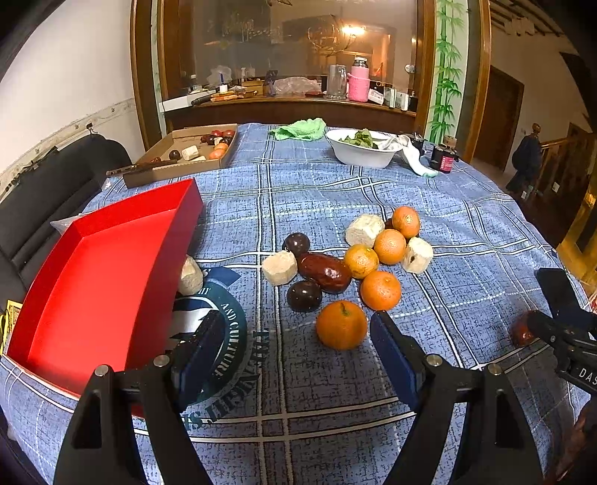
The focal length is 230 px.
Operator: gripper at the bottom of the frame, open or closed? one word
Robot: Open
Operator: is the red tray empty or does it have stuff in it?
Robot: The red tray is empty.
Operator: Tell me how far into the scene the surface at (354, 419) sits, measured from the camera. I need it in m.
Robot: 0.115 m
Operator: From where this photo was taken, how far away is the orange at (341, 325) in m?
Robot: 0.144 m
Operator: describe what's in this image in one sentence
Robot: A cloth-covered table holds a red tray, a cluster of orange fruits, dark brown oval items and pale chunks, with a cardboard tray and a white bowl behind them and black gripper fingers in the foreground.
Operator: Distance of the surface at (359, 281) from the lens in m?
Robot: 0.204 m
